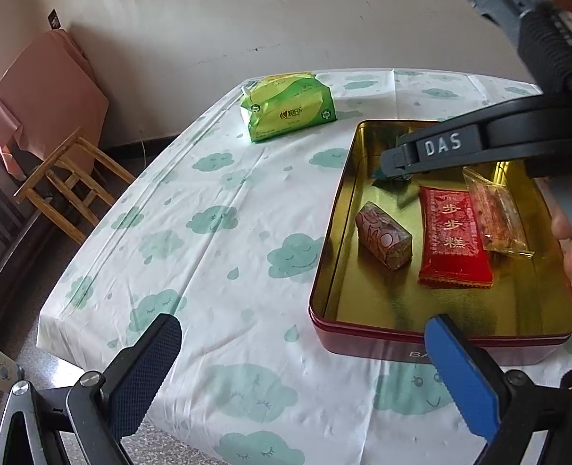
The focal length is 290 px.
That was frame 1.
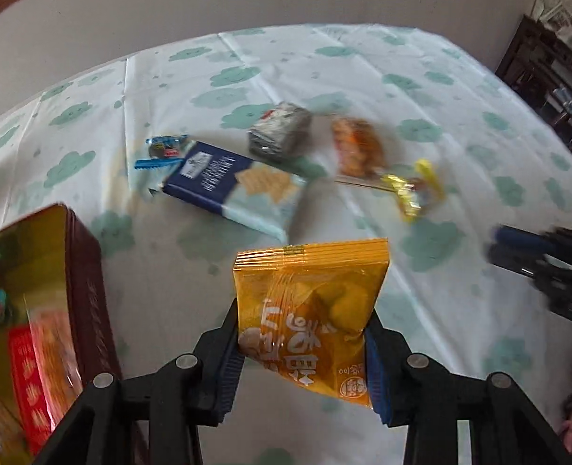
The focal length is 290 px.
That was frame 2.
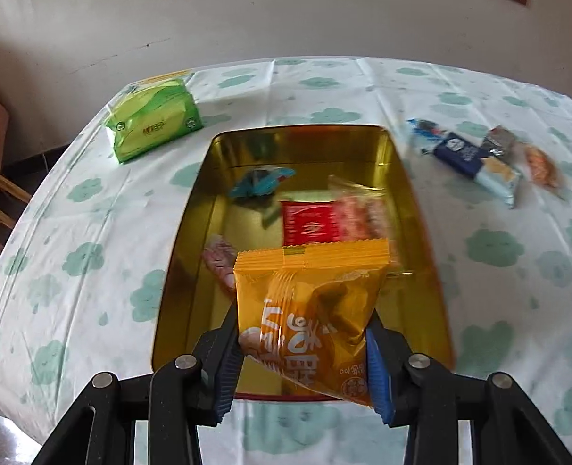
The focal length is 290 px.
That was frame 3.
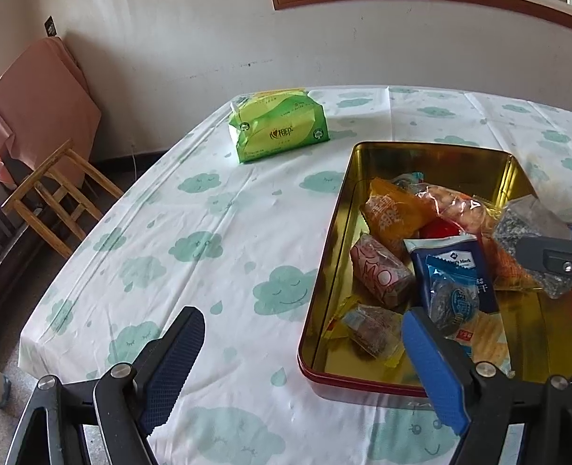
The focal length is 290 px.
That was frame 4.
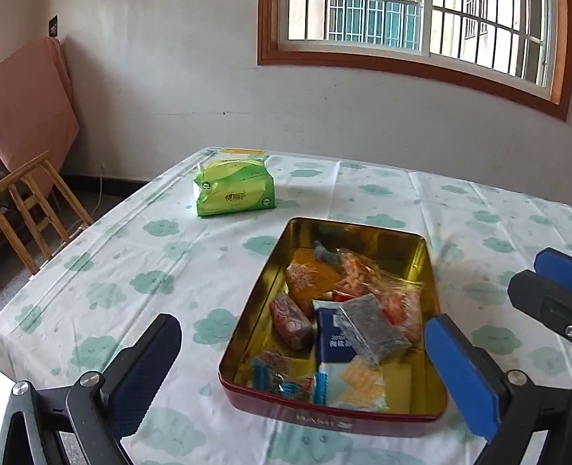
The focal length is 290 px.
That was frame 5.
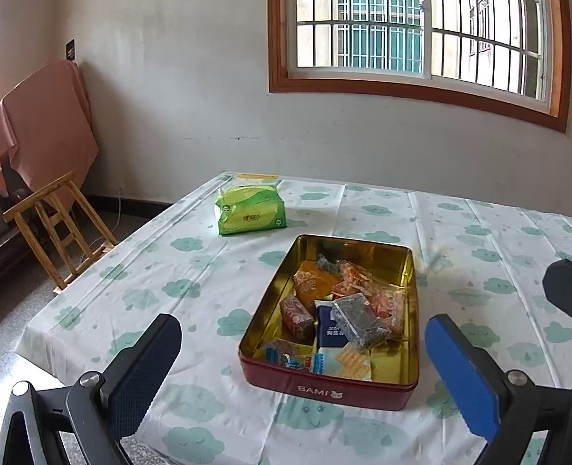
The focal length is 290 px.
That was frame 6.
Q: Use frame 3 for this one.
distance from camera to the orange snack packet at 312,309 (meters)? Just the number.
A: 0.091
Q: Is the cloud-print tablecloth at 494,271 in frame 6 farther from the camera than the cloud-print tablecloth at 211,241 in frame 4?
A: Yes.
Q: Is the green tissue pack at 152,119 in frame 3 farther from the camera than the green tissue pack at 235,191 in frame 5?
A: No.
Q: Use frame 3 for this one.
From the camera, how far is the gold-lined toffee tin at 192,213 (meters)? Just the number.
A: 0.228
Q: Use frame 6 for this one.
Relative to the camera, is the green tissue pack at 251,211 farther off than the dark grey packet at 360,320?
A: Yes.
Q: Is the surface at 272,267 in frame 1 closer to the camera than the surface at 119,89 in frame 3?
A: Yes.
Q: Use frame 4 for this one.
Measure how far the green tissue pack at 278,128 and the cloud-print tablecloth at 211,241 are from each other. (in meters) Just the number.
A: 0.185
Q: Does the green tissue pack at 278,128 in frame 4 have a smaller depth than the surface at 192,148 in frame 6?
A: Yes.
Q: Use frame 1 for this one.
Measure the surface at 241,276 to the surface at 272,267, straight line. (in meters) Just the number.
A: 0.030
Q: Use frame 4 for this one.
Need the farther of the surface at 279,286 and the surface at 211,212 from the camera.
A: surface at 211,212
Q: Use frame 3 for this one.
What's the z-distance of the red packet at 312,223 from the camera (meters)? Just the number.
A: 0.245
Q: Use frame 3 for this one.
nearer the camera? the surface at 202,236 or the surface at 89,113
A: surface at 202,236
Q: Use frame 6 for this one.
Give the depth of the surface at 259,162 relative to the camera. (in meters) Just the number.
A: 1.548
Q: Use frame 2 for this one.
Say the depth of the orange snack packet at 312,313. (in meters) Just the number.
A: 0.090
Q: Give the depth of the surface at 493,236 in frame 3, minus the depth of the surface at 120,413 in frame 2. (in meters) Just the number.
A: 0.175
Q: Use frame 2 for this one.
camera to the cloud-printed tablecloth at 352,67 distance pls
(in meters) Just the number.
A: 0.370
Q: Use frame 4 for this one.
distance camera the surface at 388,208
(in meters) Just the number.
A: 0.223
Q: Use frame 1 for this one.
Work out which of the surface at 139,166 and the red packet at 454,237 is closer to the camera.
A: red packet at 454,237
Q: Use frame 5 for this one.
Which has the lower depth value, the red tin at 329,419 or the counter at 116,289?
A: red tin
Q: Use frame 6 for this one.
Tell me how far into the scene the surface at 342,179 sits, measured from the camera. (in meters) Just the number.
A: 1.436
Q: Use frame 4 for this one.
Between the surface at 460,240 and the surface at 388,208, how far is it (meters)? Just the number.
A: 0.064
